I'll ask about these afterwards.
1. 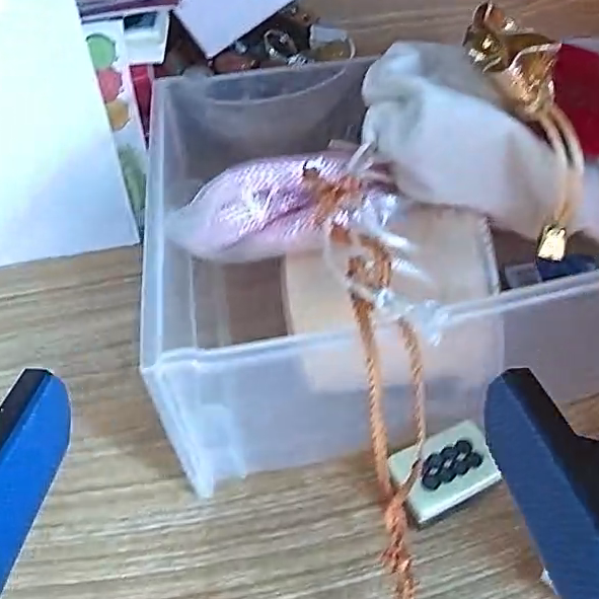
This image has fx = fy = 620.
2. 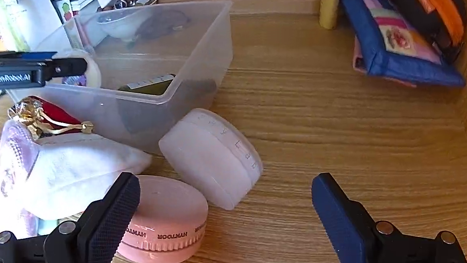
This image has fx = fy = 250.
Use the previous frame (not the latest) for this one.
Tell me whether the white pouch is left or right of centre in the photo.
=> Right.
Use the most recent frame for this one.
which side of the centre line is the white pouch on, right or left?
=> Left.
